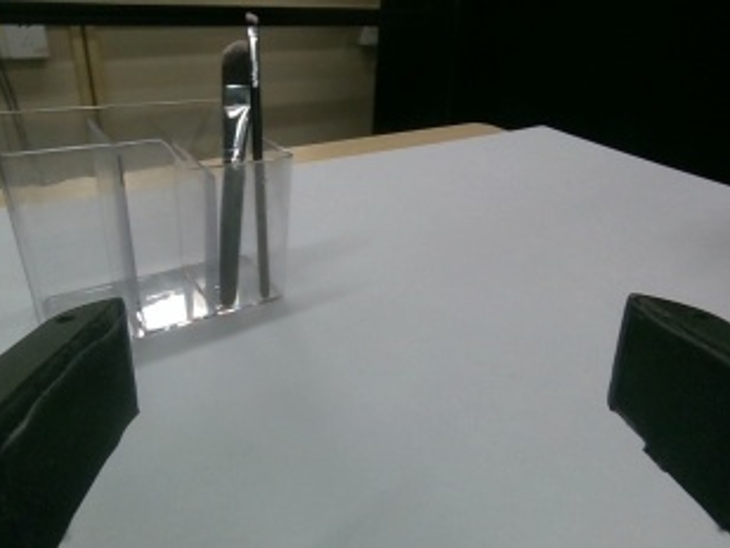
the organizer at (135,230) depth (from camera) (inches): 8.9
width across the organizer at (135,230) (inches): 4.8
